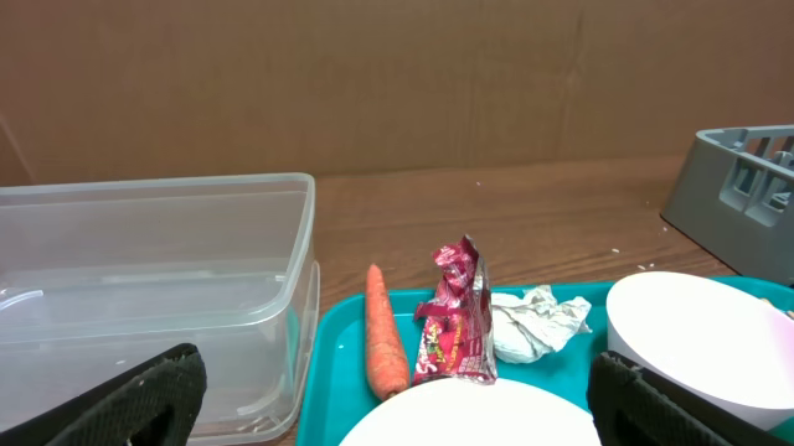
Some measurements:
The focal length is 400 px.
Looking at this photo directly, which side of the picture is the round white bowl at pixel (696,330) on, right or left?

right

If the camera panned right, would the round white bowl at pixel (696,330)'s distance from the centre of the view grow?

no

